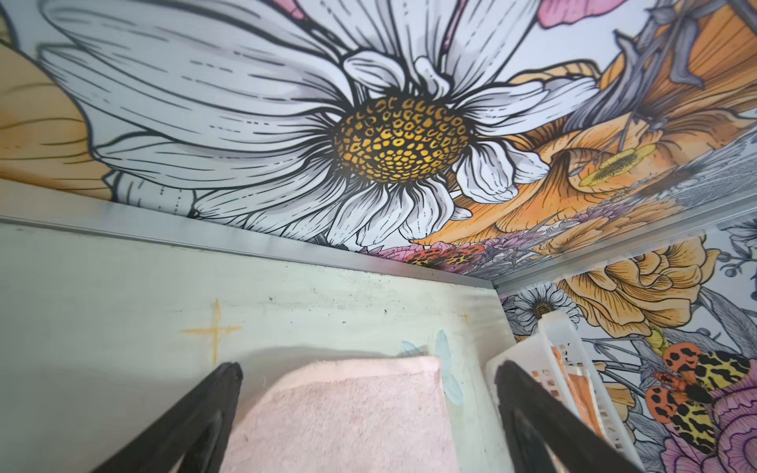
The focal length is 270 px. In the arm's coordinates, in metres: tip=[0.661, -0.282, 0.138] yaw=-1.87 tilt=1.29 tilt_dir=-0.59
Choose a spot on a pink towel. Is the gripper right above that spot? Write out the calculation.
Pink towel: at (348, 409)
Spot straight below the gripper: (227, 419)
Gap right in the picture ≈ 0.092 m
Gap up in the picture ≈ 0.013 m
Picture right, in the arm's axes = (cos(yaw), sin(yaw)) = (cos(-1.87), sin(-1.87)) = (-0.295, -0.956)
Picture up, in the arm's axes = (-sin(yaw), cos(yaw)) = (0.956, -0.295)
Move = gap right × picture right + gap up × picture up = 0.092 × (-0.295, -0.956) + 0.013 × (0.956, -0.295) = (-0.015, -0.092) m
New position = tip + move = (0.661, -0.282) + (-0.015, -0.092) = (0.646, -0.374) m
Distance to move = √((-0.015)² + (-0.092)²) = 0.093 m
Lined up (within 0.02 m)? 0.093 ≥ 0.02, so no
